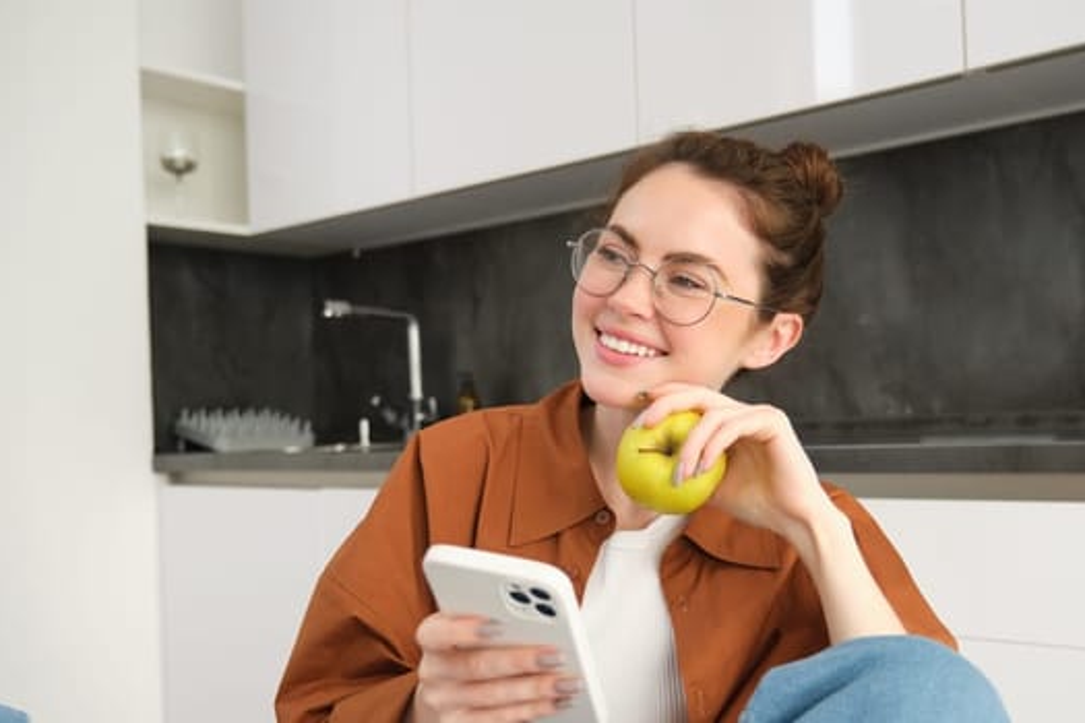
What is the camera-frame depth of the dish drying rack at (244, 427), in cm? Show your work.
Edges: (173, 431), (312, 428)
Physical size parallel to the image plane ≈ 35.5 cm
Size in pixels = √((312 − 173)² + (431 − 428)²) = 139 px
Focal length ≈ 1100 px
Depth = focal length × physical size ÷ size in pixels = 1100 × 35.5 ÷ 139 = 280.9 cm
